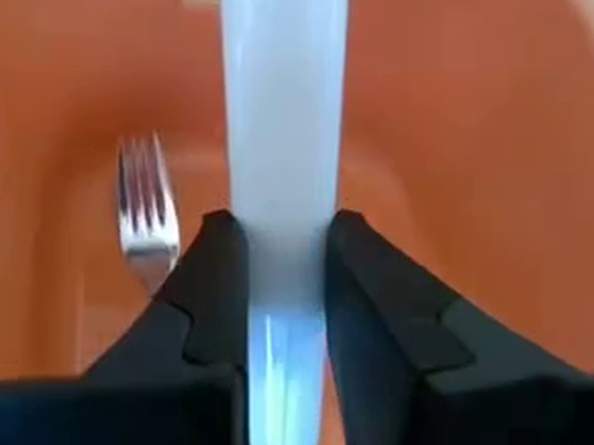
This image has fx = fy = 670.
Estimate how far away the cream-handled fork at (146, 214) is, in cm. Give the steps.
Real size: about 2.3 cm
Edge pixels: (119, 219), (173, 211)
Apparent size = sqrt((173 - 119)^2 + (219 - 211)^2) = 55 px
Distance = focal length * real size / apparent size = 670 * 2.3 / 55 = 28.0 cm
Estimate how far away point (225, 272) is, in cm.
8.2
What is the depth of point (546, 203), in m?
0.221
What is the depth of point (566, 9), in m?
0.210
